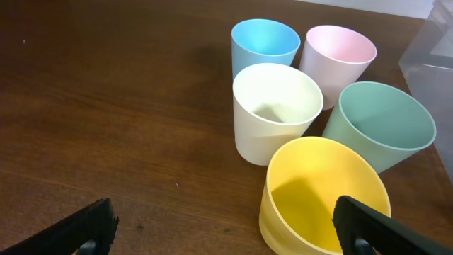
Suppose the blue cup at <265, 40> gets carried past the pink cup at <340, 52> to its far side. Would it go left or right across the image?
[A] right [B] left
[A]
Relative to the yellow cup at <318, 171>, does the blue cup at <265, 40> belong to the background or the foreground of the shot?
[A] the foreground [B] the background
[B]
Which of the blue cup at <265, 40> or the pink cup at <340, 52> would come nearer the other if slid leftward in the camera's view?
[A] the blue cup [B] the pink cup
[B]
Trimming the image from the top edge downward, which of the blue cup at <265, 40> or the teal cup at <381, 123> stays visible longer?
[A] the teal cup [B] the blue cup
[A]
